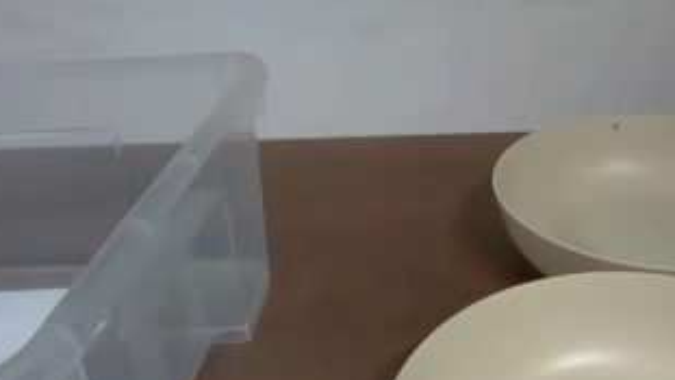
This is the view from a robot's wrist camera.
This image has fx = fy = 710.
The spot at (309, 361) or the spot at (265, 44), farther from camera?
the spot at (265, 44)
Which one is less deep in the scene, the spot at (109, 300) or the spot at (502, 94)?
the spot at (109, 300)
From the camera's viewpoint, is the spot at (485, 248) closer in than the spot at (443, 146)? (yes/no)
yes
